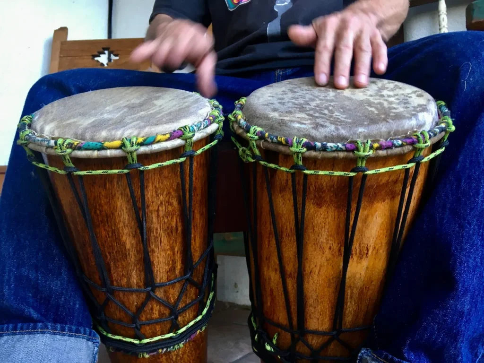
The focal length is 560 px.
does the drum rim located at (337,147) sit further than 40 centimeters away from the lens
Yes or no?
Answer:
Yes
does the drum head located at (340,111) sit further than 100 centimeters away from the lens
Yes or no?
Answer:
No
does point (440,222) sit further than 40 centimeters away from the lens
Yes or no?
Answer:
Yes
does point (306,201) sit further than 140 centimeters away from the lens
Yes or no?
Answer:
No
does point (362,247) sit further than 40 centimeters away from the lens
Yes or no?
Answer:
Yes
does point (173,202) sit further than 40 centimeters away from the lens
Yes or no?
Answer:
Yes
